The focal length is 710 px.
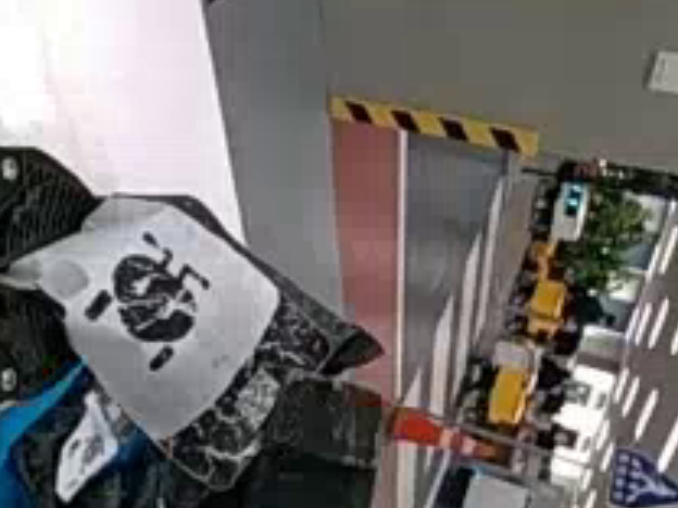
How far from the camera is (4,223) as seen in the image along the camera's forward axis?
0.206m

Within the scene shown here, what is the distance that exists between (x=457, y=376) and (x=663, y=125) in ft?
18.315

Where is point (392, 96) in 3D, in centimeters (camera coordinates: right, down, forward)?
(19.7, -58.6, 264.9)

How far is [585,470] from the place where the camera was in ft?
26.379

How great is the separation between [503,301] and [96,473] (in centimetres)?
800.2

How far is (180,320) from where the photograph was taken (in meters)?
0.218

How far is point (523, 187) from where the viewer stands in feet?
24.961

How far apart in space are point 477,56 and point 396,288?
7.278 ft

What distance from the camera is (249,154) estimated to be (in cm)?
231.6

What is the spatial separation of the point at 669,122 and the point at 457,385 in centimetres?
576.8

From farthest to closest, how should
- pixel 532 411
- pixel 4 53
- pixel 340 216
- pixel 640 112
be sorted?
1. pixel 532 411
2. pixel 340 216
3. pixel 640 112
4. pixel 4 53

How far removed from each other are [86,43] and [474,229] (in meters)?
6.109

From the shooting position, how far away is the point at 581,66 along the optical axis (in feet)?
7.406

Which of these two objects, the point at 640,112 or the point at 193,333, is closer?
the point at 193,333

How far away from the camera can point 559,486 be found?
797.1 centimetres

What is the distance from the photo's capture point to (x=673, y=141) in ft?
7.566

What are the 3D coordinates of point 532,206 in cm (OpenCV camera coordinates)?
(219.5, -53.2, 811.5)

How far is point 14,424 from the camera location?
378 millimetres

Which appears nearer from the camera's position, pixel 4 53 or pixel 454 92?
pixel 4 53

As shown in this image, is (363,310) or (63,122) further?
(363,310)

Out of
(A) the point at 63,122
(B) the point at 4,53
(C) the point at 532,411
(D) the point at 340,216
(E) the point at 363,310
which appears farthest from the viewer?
(C) the point at 532,411

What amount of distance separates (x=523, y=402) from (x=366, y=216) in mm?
5015

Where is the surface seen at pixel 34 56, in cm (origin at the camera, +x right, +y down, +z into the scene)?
(-17.7, -11.4, 40.5)
